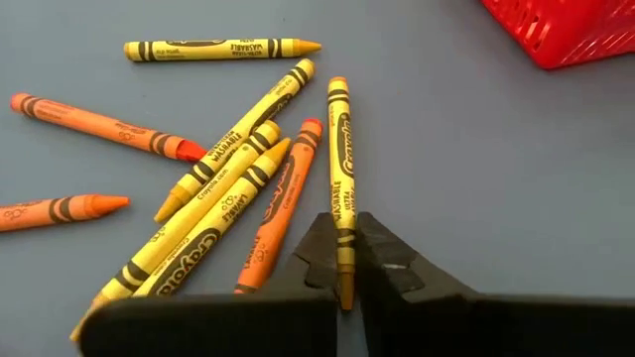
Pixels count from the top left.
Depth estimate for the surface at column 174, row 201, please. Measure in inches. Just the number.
4.3

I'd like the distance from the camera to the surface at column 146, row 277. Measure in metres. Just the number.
0.096

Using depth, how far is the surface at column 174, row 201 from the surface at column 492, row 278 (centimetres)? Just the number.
10.8

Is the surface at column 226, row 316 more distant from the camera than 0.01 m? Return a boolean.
true

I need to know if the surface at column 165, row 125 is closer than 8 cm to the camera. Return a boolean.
false

